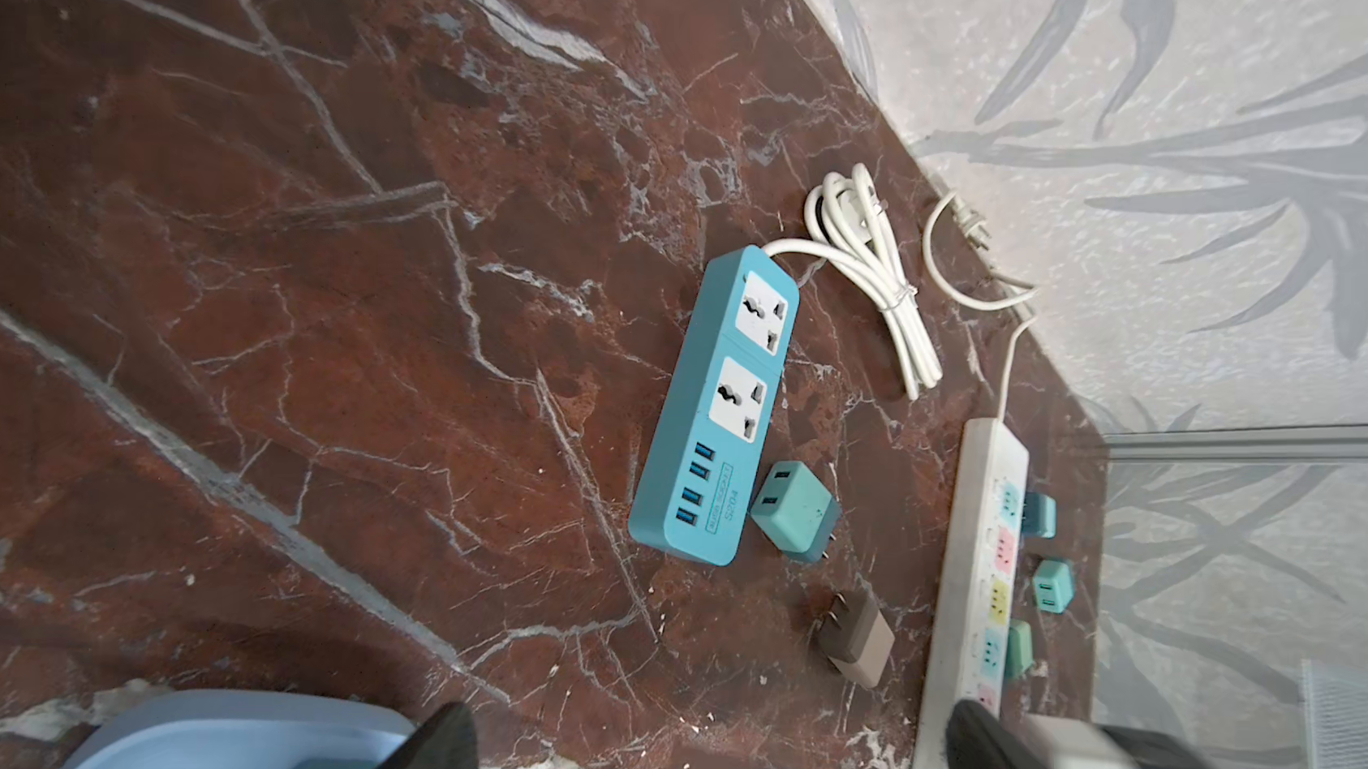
The breadth of the blue power strip located at (702, 462) is about 0.057 metres.
The object referred to as the blue power strip located at (702, 462) is roughly 0.160 metres long.
Seen from the camera, of the blue power strip located at (702, 462) and the teal plug located at (793, 510) the further one is the teal plug.
